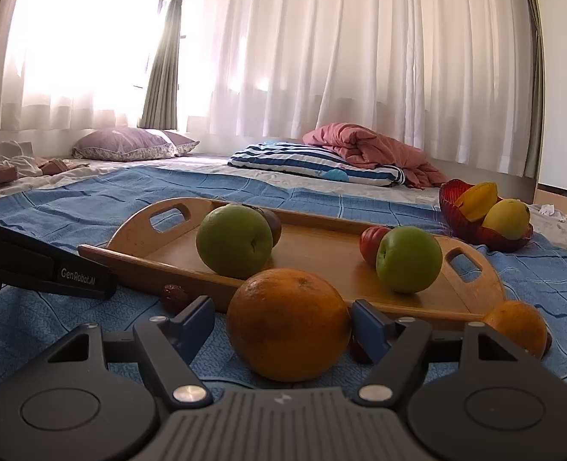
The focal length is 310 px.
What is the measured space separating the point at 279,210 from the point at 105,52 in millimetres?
1511

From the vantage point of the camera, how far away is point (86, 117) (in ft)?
4.122

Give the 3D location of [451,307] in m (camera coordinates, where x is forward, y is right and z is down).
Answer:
(0.246, 0.147, 0.068)

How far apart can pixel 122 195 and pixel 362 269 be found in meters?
0.443

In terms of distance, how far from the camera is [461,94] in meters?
1.508

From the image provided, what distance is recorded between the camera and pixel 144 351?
0.236 feet

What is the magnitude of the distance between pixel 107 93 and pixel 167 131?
45.3 cm

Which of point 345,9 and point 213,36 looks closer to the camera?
point 345,9

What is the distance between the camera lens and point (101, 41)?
1.207 metres

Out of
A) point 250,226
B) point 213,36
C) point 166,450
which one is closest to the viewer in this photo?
point 166,450

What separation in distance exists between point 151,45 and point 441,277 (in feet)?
6.624

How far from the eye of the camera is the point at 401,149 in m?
1.335

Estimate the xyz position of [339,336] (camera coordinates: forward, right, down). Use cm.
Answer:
(13.8, 2.5, 4.8)

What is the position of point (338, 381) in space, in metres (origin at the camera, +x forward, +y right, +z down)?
(0.152, 0.029, 0.079)

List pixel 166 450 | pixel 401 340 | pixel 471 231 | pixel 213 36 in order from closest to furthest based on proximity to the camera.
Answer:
1. pixel 166 450
2. pixel 401 340
3. pixel 471 231
4. pixel 213 36

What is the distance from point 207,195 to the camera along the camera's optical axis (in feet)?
1.828

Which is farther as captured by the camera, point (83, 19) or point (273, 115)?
point (273, 115)

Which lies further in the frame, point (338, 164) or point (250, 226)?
point (338, 164)

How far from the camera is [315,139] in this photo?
139.7cm

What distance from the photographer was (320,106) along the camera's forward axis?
1.689 metres

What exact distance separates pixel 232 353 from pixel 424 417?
0.469ft

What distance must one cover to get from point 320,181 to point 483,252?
75.9cm

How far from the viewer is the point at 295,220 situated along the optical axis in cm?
44.7
